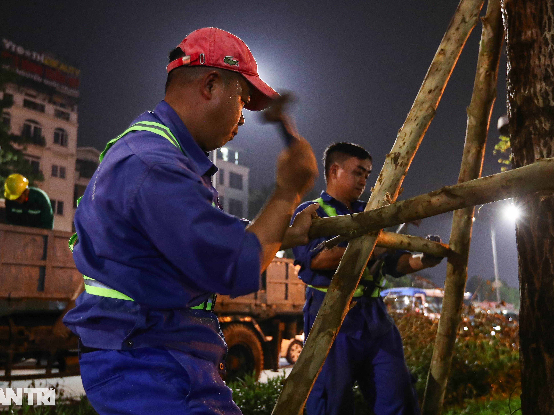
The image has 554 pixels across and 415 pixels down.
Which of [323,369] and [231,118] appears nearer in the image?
[231,118]

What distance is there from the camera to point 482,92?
381 cm

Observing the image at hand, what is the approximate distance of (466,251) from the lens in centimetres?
386

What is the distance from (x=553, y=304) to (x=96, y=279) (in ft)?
8.06

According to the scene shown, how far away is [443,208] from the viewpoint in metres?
2.06

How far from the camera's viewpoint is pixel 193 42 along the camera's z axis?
189 centimetres

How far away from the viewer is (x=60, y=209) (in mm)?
40249

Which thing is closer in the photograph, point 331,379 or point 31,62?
point 331,379

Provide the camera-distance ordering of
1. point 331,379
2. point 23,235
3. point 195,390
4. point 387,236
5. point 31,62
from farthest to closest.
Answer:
point 31,62 > point 23,235 > point 331,379 > point 387,236 > point 195,390

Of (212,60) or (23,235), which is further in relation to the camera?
(23,235)

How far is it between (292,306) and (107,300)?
927 cm

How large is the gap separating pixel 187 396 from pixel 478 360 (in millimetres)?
6739

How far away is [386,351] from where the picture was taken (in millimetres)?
3677

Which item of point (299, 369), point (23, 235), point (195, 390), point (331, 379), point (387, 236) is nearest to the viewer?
point (195, 390)

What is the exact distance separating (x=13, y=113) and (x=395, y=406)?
141 ft

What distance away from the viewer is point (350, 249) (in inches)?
109

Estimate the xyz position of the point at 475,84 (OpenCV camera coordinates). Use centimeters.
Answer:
(146, -90, 386)

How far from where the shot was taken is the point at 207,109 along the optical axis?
186 cm

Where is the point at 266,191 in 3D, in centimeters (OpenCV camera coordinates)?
(-104, -155, 5157)

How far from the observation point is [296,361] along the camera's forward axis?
2601 mm

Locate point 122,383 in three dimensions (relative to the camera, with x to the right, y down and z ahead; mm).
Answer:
(-465, 531, 1587)

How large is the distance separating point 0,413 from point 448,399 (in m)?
4.93

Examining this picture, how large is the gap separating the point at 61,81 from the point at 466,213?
150ft
